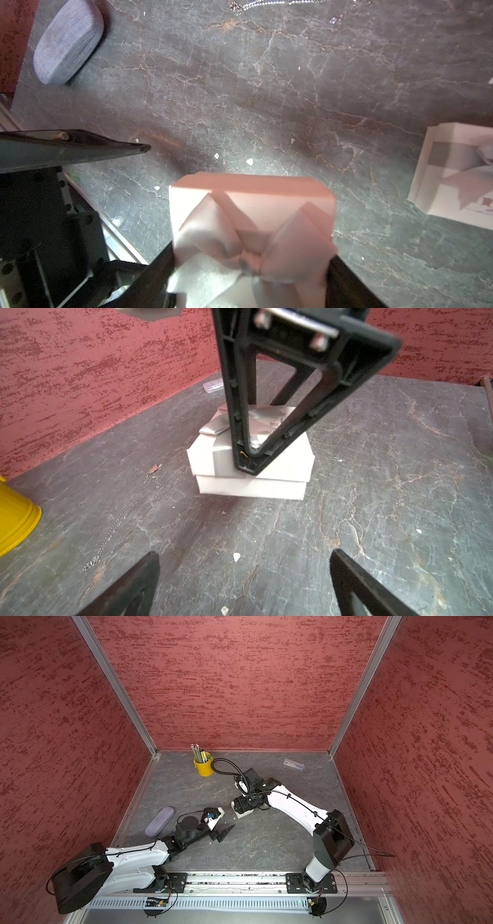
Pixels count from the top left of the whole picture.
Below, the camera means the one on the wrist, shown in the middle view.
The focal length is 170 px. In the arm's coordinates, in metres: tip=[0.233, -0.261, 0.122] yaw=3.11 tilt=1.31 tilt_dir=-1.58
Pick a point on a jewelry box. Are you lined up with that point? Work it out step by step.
Jewelry box: pixel (288, 465)
Spot straight below the gripper: (257, 607)
Gap right in the image ≈ 0.029 m
Gap up in the image ≈ 0.035 m
Image right, in the arm's axes = (cos(yaw), sin(yaw)) = (cos(3.11), sin(3.11)) = (-1.000, 0.032)
Image up, in the arm's axes = (-sin(yaw), cos(yaw)) = (-0.032, -1.000)
Move = gap right × image right + gap up × image up = 0.029 × (-1.000, 0.032) + 0.035 × (-0.032, -1.000) = (-0.030, -0.034) m
Goal = tip + move = (0.233, -0.261) + (-0.030, -0.034) = (0.203, -0.295) m
Length of the move = √((-0.030)² + (-0.034)²) = 0.045 m
Lined up (within 0.02 m)? 0.045 ≥ 0.02, so no
